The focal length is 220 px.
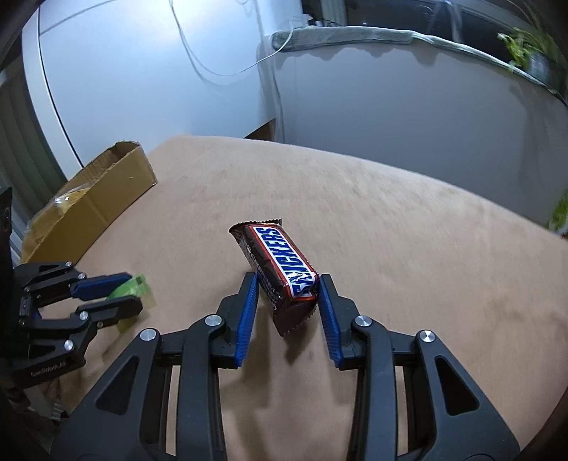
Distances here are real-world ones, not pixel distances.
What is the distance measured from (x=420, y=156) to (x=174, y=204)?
628 millimetres

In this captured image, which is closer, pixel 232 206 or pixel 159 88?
pixel 232 206

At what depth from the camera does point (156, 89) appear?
34.6 cm

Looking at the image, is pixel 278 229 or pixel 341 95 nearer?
pixel 278 229

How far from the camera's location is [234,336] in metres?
0.072

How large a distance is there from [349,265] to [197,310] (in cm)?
11.4

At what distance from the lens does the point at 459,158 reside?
453 mm

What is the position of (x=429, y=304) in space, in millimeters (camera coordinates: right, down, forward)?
(97, 54, 117)

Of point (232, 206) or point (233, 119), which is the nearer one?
point (232, 206)

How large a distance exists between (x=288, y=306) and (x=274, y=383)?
0.168 feet

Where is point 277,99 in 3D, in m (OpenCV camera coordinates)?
(-0.026, -0.427, 0.662)

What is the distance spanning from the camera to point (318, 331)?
12.1 centimetres

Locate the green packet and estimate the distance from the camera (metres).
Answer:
(131,287), 0.133 metres

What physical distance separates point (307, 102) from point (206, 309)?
0.673 metres

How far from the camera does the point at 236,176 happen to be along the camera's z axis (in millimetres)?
246

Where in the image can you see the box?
[96, 201]

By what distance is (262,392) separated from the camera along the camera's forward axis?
0.317ft

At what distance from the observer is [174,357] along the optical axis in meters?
0.062

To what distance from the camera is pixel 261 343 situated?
11.9cm
